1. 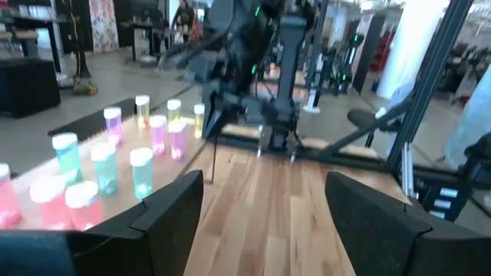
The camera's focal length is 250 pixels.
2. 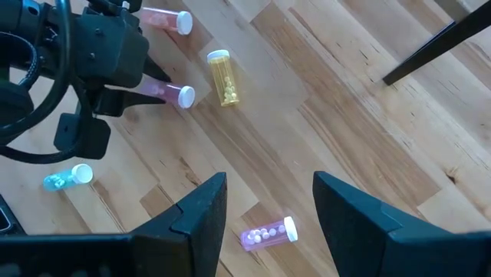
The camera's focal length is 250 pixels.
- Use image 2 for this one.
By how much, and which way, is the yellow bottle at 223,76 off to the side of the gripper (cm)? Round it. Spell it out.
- left by five centimetres
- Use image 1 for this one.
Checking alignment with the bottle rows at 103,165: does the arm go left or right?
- left
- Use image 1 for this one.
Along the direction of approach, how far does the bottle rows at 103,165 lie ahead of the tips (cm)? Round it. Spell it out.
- eighteen centimetres
